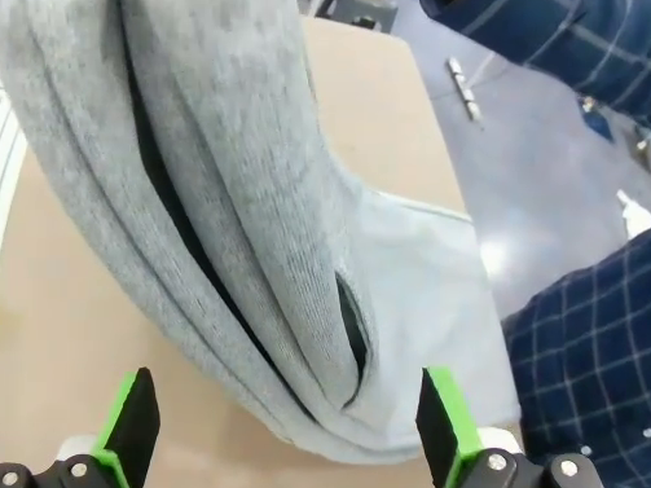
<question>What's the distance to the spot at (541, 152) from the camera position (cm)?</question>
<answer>around 239.7 centimeters</answer>
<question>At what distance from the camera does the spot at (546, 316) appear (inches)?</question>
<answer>around 22.0 inches</answer>
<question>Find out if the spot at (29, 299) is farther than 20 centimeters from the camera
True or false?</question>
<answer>true</answer>
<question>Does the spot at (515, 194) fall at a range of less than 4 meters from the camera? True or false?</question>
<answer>true</answer>
